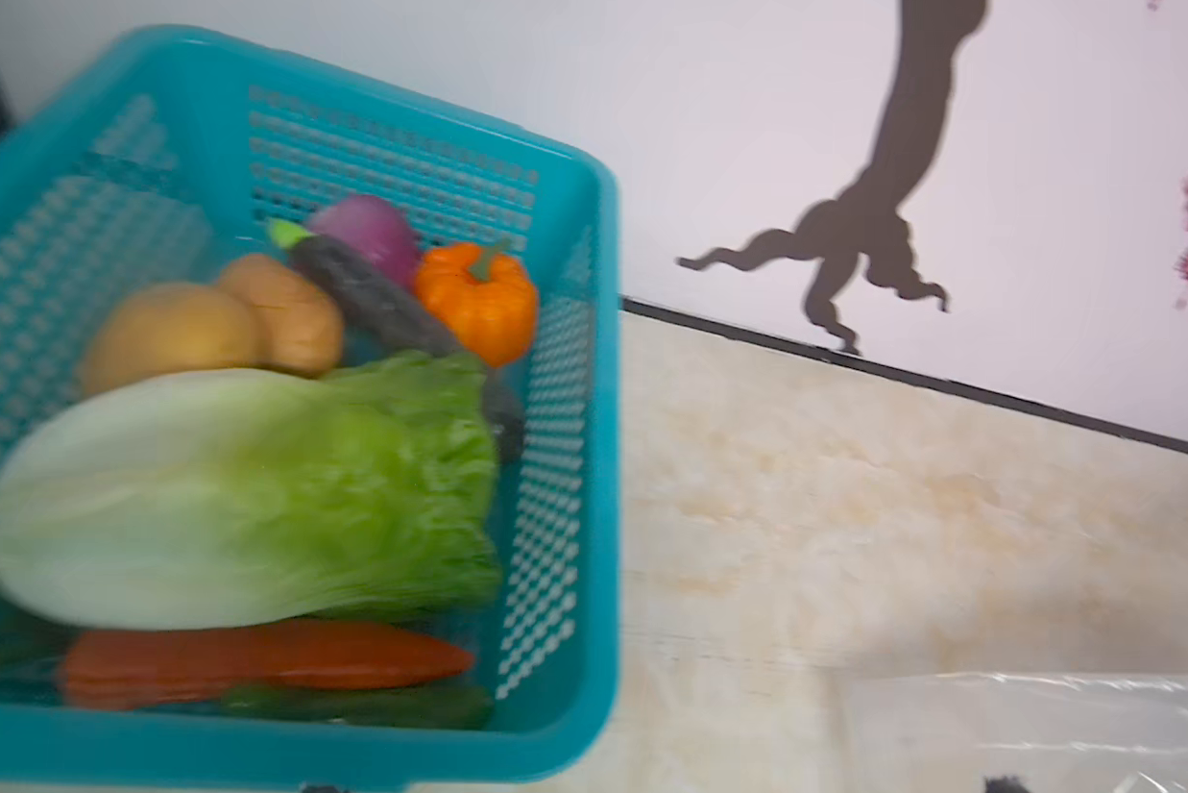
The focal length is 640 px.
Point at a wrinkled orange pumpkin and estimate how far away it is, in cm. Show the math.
Position in the image: (472, 285)
Edge pixels: (436, 248), (531, 343)
Apparent size = √((531 − 436)² + (343 − 248)²) = 134 px
Physical size ≈ 7.9 cm
Depth = focal length × physical size ÷ apparent size = 640 × 7.9 ÷ 134 = 37.7 cm
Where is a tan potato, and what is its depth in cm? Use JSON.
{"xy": [178, 326], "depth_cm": 26.9}
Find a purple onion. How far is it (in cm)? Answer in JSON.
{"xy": [363, 222], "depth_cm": 37.1}
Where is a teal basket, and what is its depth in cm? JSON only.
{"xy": [203, 134], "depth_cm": 37.5}
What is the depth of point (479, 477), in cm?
26.7
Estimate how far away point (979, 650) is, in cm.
42.4
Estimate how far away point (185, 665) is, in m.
0.234
